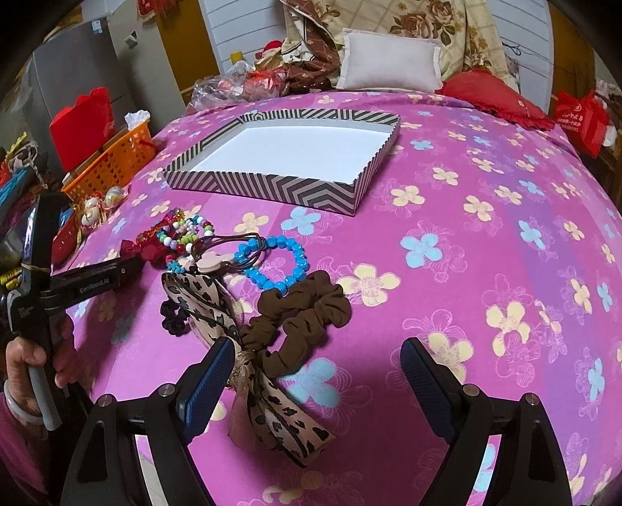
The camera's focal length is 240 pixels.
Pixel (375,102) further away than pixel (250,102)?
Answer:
no
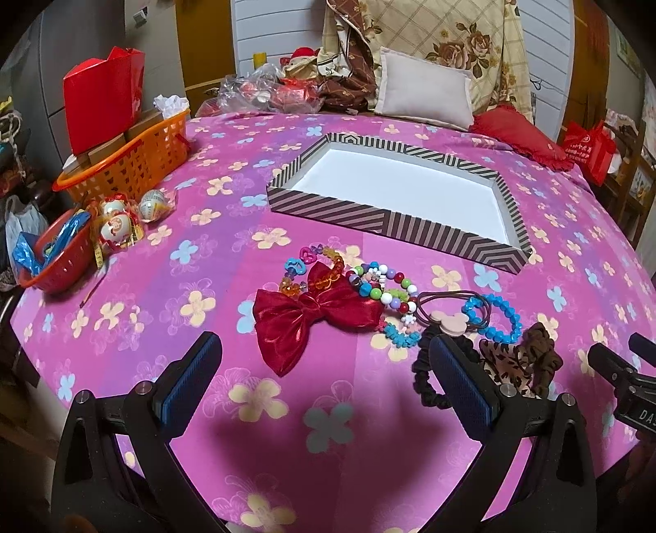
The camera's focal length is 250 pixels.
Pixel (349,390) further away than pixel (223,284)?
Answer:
no
